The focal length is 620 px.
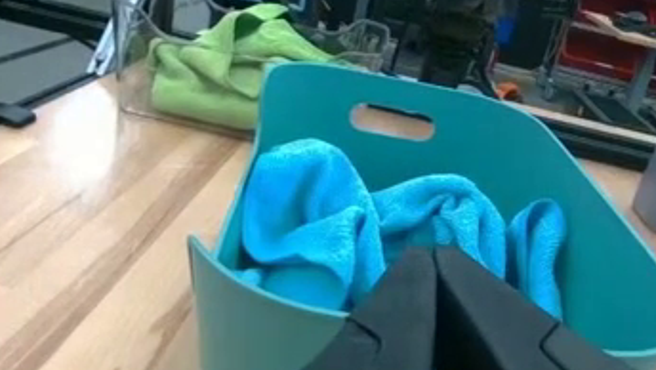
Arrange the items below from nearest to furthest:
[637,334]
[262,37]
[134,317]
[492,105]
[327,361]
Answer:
[327,361] → [637,334] → [134,317] → [492,105] → [262,37]

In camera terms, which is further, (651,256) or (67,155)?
(67,155)

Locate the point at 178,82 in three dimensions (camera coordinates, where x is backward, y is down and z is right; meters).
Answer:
(-0.597, -0.097, -0.141)

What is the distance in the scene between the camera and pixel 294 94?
1.360 feet

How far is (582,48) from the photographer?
141.40 inches

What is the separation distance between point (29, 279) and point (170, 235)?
0.091 m

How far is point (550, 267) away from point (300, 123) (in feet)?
0.637

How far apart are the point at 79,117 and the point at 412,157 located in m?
0.313

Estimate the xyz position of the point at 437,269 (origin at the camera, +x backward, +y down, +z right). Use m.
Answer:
(-0.094, 0.013, 0.017)

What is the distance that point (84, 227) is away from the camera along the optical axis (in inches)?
16.27

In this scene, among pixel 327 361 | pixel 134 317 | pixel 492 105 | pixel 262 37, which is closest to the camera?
pixel 327 361

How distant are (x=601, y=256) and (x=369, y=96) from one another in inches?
7.94

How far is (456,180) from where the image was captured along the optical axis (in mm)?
336

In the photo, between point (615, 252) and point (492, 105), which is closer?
point (615, 252)

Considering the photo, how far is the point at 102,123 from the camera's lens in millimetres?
567

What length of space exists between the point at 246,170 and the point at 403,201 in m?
0.088

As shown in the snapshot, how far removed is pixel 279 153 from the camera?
0.351 m

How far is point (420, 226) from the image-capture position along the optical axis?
0.337m

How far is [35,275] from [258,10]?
0.365 meters

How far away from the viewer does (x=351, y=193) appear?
348mm

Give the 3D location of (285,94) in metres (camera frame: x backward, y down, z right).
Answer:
(-0.411, -0.060, -0.027)

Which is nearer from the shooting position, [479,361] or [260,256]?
[479,361]

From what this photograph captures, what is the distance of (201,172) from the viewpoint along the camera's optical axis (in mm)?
512
